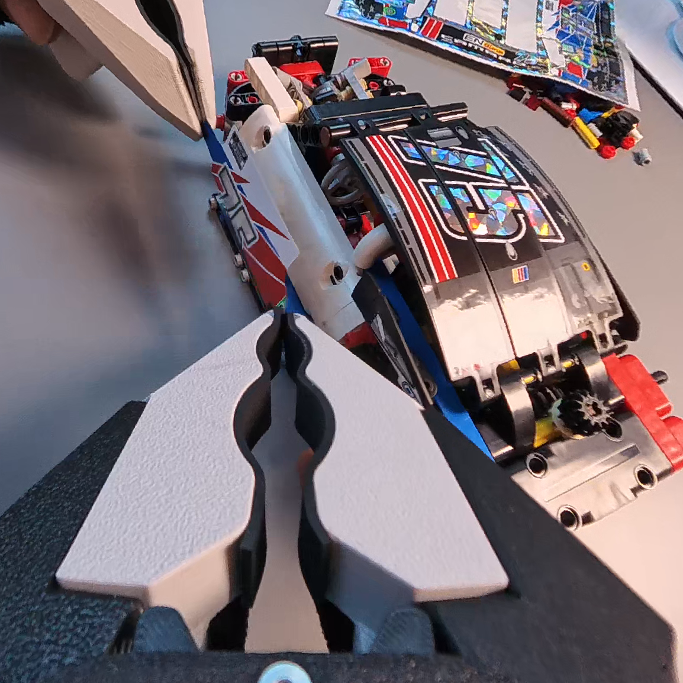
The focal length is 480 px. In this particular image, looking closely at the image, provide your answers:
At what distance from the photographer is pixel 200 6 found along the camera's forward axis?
16.9 centimetres

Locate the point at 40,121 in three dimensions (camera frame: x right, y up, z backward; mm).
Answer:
(-140, 100, -208)

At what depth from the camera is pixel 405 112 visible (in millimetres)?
175

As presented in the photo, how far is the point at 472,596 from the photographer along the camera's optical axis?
0.210 feet

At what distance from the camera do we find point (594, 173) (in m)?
0.304

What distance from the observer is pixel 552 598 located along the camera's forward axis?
0.065 meters

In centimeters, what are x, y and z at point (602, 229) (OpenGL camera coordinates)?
(13.9, 6.0, -28.3)

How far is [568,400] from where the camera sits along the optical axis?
0.149 meters

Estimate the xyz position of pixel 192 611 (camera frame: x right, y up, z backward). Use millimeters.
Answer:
(-22, -39, -65)

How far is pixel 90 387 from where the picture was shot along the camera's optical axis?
163mm

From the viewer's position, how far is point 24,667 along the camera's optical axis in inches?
1.94

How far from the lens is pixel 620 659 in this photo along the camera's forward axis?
59mm
